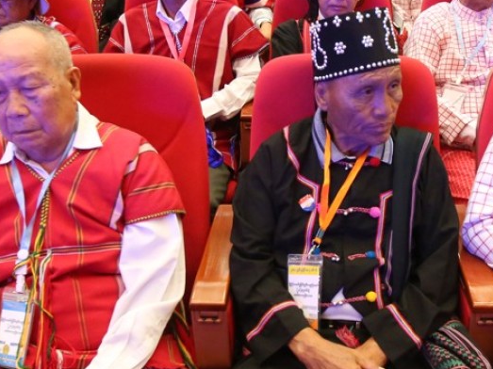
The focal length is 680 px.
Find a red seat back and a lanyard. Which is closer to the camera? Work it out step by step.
Red seat back: pixel (157, 128), depth ≈ 146.5 cm
Lanyard: pixel (23, 212), depth ≈ 123.7 cm
Compare the depths: 123.7 < 146.5
Closer to the camera: lanyard
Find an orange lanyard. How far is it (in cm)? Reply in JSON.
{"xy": [341, 192], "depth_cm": 130.9}
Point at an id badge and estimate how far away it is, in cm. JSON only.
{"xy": [12, 330], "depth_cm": 120.5}
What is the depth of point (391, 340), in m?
1.214
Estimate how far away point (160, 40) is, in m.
2.040
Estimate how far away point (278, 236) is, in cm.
132.8
